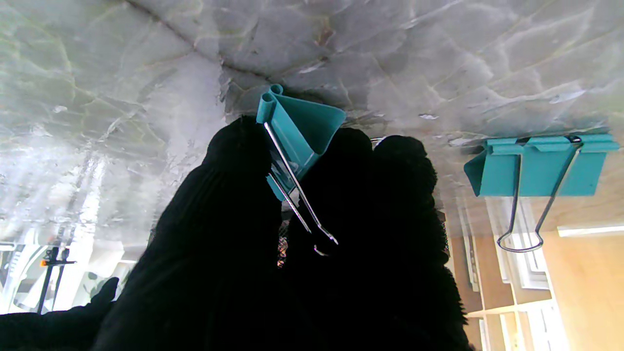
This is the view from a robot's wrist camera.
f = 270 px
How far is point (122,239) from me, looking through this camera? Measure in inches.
21.7 inches
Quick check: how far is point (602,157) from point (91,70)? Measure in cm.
19.7 centimetres
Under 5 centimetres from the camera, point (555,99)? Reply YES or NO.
NO
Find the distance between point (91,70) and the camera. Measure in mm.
83 millimetres
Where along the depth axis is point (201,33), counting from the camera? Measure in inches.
2.7 inches
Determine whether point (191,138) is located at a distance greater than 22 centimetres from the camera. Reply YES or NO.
NO
